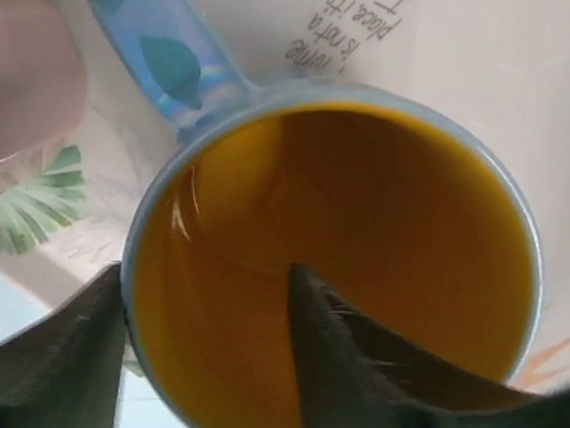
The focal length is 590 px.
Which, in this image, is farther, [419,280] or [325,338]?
[419,280]

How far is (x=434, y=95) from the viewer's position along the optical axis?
22.7cm

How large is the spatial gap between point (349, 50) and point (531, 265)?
11.8 cm

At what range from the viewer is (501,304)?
0.136 metres

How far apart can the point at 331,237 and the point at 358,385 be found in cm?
14.8

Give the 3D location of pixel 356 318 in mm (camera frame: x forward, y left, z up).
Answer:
(109, -13, -19)

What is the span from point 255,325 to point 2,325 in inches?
5.01

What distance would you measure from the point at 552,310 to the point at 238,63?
165mm

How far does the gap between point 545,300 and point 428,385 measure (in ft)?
0.654

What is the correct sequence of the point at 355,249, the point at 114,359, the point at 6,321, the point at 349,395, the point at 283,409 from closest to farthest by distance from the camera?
the point at 349,395
the point at 114,359
the point at 283,409
the point at 355,249
the point at 6,321

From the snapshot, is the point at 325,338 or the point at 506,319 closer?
the point at 325,338

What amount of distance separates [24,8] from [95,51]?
0.035 meters

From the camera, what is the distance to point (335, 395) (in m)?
0.090

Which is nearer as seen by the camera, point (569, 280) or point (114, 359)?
point (114, 359)

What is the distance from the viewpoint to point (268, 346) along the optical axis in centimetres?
18.0

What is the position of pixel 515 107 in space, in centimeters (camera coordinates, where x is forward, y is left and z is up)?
(23.1, -8.6, 4.0)

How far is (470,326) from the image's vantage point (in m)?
0.145

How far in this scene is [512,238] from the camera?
5.18 inches

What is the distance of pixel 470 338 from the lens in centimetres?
14.3

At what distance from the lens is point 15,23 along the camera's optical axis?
17.1 cm

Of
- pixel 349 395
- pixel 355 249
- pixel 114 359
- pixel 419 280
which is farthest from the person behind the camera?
pixel 355 249

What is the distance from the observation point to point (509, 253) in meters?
0.134

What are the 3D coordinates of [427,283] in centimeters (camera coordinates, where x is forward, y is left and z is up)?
(17.2, -4.0, -2.0)
